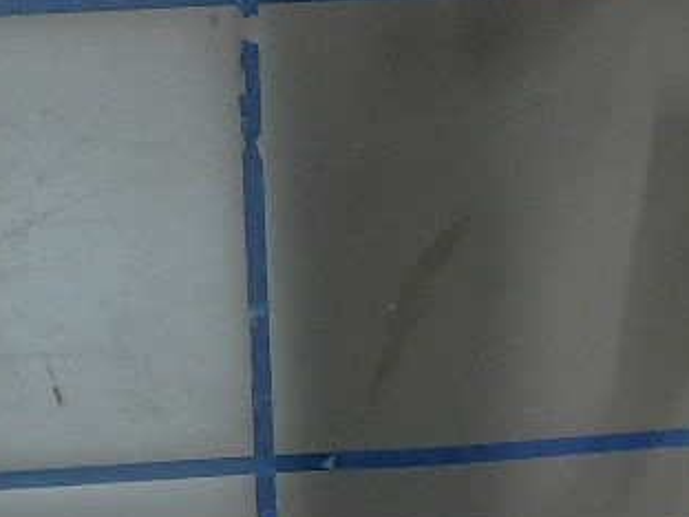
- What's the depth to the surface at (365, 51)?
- The surface at (365, 51) sits about 47.6 centimeters away.
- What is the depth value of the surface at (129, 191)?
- 48.3 centimeters.
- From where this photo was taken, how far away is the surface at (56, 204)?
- Roughly 48.1 centimeters.
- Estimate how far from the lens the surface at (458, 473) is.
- It's roughly 54.2 centimeters from the lens.
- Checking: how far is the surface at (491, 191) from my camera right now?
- Around 50.2 centimeters.
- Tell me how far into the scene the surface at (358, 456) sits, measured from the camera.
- The depth is 53.4 centimeters.
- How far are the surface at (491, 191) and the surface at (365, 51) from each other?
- ~9.2 centimeters
